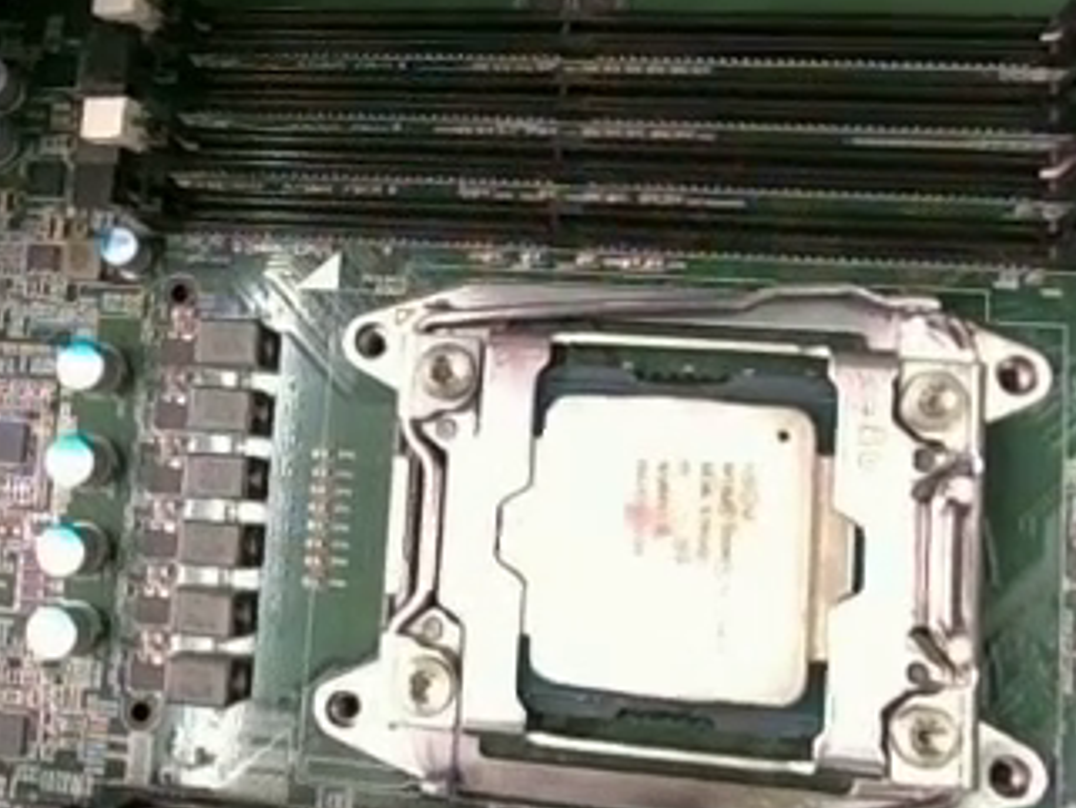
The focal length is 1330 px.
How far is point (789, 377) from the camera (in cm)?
19.2
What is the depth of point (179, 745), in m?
0.205
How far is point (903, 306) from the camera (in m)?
0.191
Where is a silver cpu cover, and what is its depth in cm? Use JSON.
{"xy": [715, 524], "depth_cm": 18.7}
